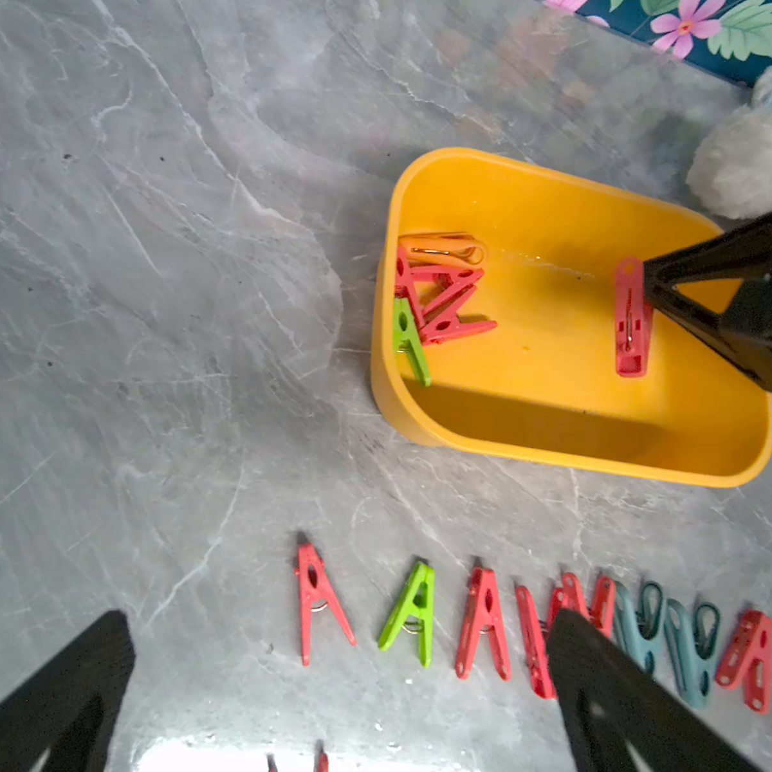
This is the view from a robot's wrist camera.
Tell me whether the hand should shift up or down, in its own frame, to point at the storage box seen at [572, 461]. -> Go down.
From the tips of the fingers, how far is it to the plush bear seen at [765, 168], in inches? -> I'd put it at 16.6 inches.
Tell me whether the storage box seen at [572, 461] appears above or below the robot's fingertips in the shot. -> In the shot, the storage box seen at [572, 461] is above the robot's fingertips.
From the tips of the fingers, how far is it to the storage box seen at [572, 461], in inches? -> I'd put it at 6.5 inches.
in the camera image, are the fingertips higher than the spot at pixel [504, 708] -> Yes.
